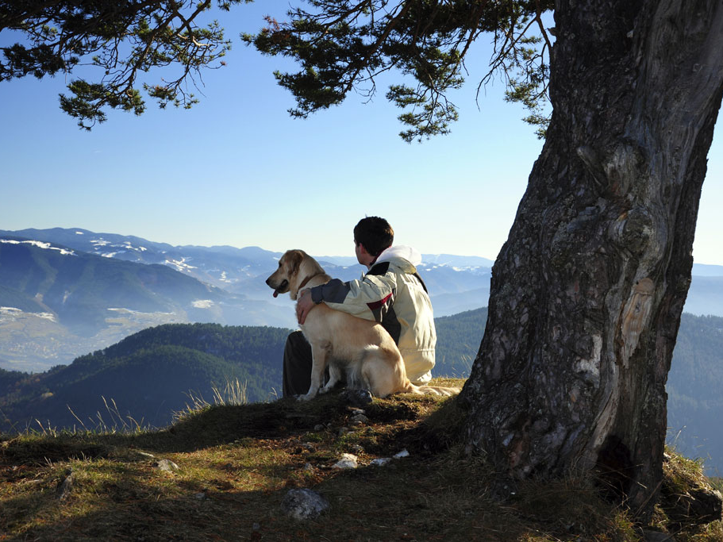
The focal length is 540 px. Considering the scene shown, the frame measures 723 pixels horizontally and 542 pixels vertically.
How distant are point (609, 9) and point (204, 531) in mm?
4717

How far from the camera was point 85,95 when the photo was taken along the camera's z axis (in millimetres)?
8322

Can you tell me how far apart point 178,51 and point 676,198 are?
824 centimetres

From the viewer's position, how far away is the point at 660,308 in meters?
4.04

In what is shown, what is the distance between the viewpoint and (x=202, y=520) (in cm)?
329

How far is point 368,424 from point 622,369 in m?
2.57

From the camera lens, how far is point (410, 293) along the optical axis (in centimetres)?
678

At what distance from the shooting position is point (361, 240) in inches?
284

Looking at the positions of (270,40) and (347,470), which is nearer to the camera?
(347,470)

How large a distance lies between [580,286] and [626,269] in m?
0.31

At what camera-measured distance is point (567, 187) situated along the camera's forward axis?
4.26 m

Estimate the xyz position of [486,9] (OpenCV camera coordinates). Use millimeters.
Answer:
(1919, -4023, 8376)

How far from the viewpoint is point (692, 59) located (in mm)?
3889

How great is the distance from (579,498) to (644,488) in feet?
2.20

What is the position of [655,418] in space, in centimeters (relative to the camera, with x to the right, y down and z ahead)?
(217, 109, 405)

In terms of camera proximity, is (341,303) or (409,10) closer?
(341,303)

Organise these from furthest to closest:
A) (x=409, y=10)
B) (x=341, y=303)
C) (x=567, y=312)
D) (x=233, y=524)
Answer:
(x=409, y=10) > (x=341, y=303) > (x=567, y=312) > (x=233, y=524)

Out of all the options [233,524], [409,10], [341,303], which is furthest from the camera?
[409,10]

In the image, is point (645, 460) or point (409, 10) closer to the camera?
point (645, 460)

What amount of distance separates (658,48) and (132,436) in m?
5.71

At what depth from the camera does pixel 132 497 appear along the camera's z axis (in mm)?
3463

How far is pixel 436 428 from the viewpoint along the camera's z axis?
15.5 ft

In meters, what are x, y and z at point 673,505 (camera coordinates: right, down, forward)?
(2.31, 1.74, 4.04)
